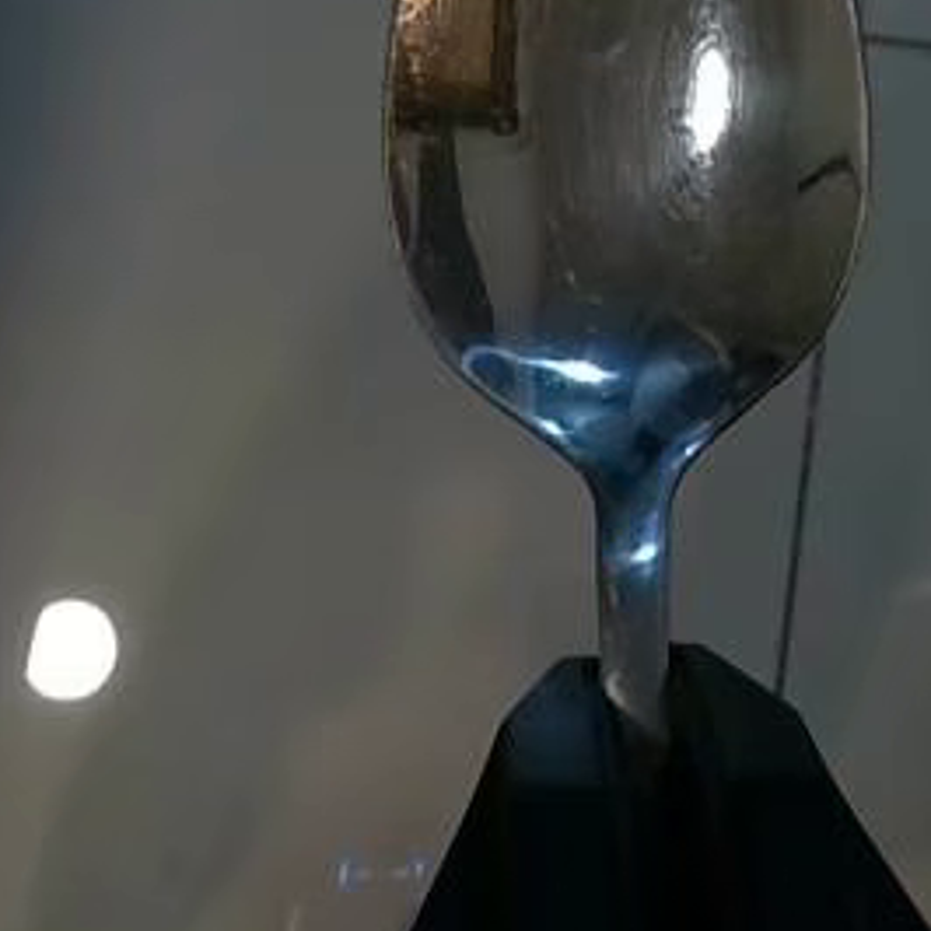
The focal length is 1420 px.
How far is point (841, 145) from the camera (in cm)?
11.4
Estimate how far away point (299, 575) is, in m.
0.648
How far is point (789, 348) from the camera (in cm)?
11.5
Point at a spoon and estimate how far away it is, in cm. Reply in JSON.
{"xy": [621, 64], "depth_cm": 11.2}
